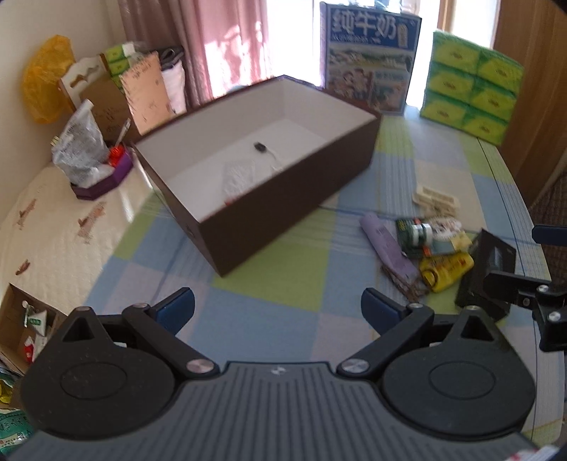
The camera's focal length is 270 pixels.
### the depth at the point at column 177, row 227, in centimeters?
Looks like 40.1 centimeters.

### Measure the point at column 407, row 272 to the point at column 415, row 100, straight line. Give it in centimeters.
55.2 centimeters

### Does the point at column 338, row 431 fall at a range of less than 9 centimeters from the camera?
yes

